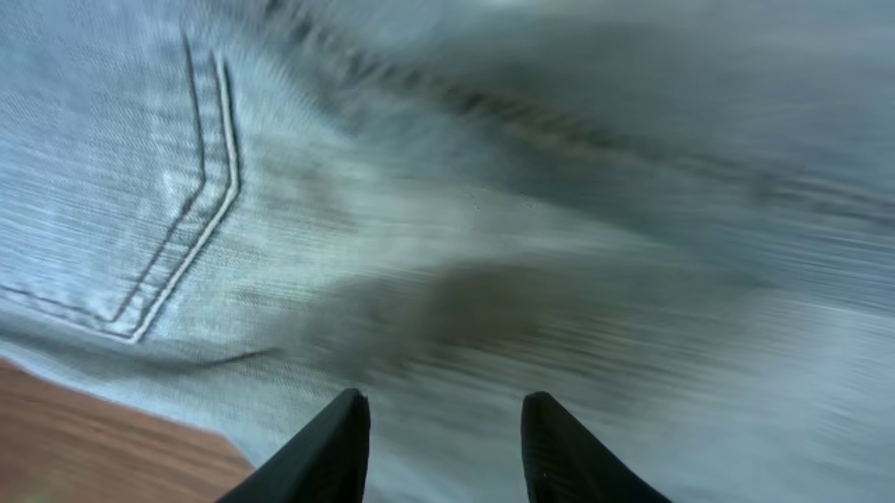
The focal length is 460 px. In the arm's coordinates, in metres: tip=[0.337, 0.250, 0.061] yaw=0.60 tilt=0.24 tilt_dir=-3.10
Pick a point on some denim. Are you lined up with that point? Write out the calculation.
Denim: pixel (445, 204)
Where the gripper would land: (484, 292)
Offset right in the picture ≈ -0.014 m
Offset up in the picture ≈ 0.030 m
Picture right, in the arm's axes = (cos(yaw), sin(yaw)) = (cos(0.60), sin(0.60)) = (0.825, 0.565)
Picture up, in the arm's axes = (-sin(yaw), cos(yaw)) = (-0.565, 0.825)
Move = offset right × picture right + offset up × picture up = -0.014 × (0.825, 0.565) + 0.030 × (-0.565, 0.825) = (-0.028, 0.017) m
New position = tip + move = (0.337, 0.250) + (-0.028, 0.017) = (0.309, 0.267) m
Length of the move = √((-0.028)² + 0.017²) = 0.033 m
Lined up (within 0.02 m)? 0.033 ≥ 0.02, so no
